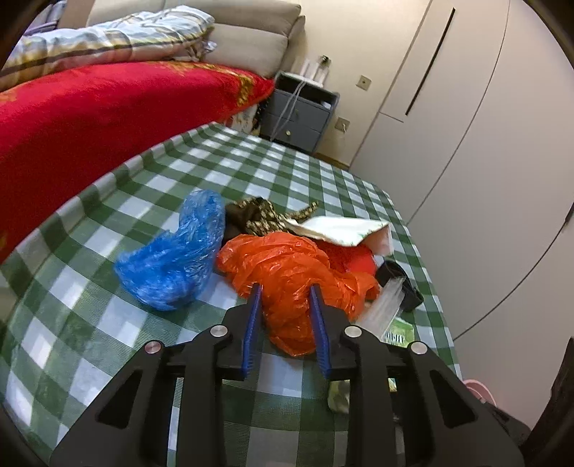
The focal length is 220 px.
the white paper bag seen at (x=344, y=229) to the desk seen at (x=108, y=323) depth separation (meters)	0.111
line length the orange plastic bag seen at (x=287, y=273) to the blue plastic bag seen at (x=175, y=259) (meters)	0.076
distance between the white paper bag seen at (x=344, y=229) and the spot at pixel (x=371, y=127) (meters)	1.375
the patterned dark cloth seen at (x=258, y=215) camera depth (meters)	0.209
